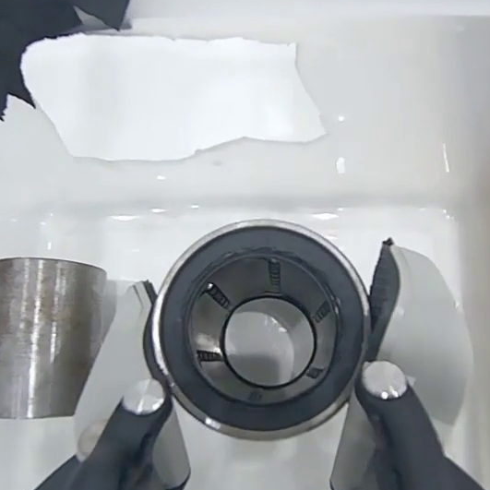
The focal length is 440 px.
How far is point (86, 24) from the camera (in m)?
0.09
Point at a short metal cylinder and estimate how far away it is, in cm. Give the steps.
Pixel: (41, 340)
Endpoints: (35, 417), (50, 258)
Apparent span = √((50 − 35)² + (417 − 258)²) = 160 px
Actual span ≈ 5.0 cm
Distance from the camera = focal length × actual span / apparent span = 440 × 5.0 / 160 = 13.8 cm
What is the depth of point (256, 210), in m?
0.18
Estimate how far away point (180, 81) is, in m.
0.19
